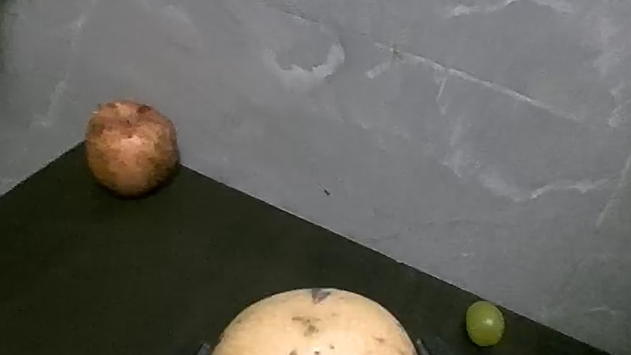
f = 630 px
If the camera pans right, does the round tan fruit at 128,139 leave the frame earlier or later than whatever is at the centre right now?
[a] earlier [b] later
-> a
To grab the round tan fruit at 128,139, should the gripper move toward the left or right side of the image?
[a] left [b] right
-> a
